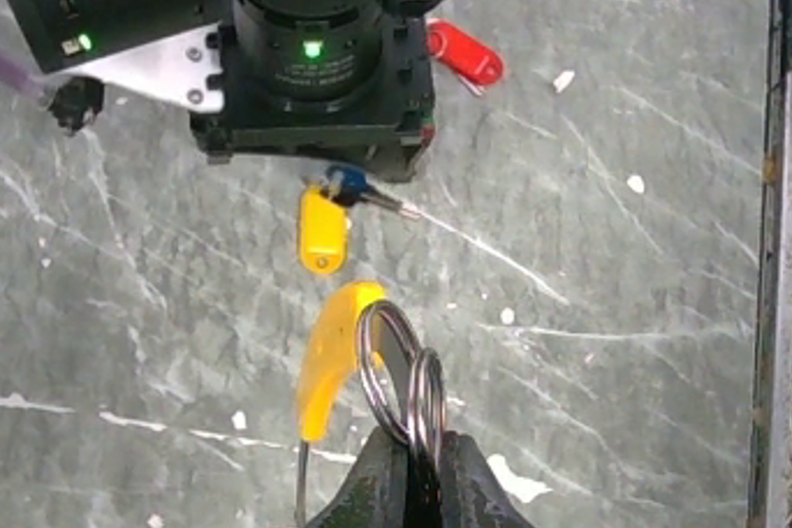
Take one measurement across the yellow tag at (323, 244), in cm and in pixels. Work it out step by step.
Physical span: about 4.2 cm
Endpoints: (323, 193), (323, 274)
Span in pixels = 274 - 193 = 81 px
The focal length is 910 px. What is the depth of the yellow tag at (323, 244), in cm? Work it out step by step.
Depth = focal length * physical span / span in pixels = 910 * 4.2 / 81 = 47.2 cm
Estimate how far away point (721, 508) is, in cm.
45.2
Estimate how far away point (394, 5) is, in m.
0.381
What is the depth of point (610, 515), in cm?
44.3
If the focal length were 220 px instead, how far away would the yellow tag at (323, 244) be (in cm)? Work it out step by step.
Depth = focal length * physical span / span in pixels = 220 * 4.2 / 81 = 11.4 cm
